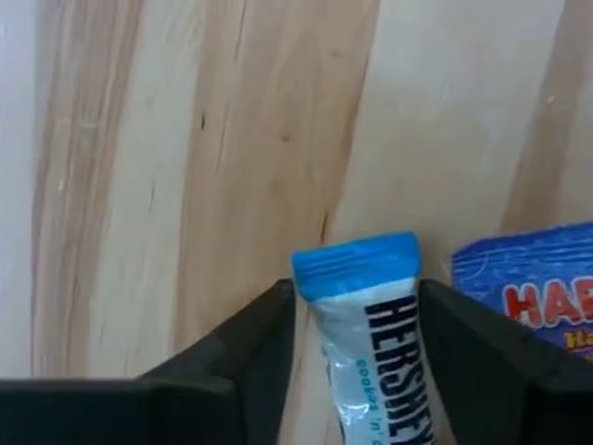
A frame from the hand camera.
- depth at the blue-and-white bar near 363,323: 98 mm.
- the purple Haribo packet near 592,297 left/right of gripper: Right.
